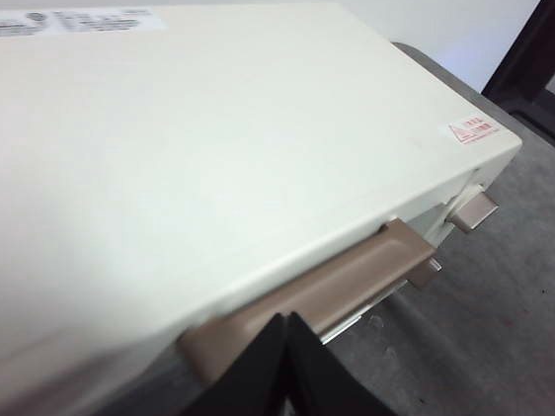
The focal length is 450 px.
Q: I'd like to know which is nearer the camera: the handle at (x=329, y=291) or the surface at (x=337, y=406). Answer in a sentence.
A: The nearer one is the surface at (x=337, y=406).
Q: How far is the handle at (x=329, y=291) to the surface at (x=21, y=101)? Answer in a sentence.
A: It comes to 6.3 inches.
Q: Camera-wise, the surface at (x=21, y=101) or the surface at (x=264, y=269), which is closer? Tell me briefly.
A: The surface at (x=264, y=269).
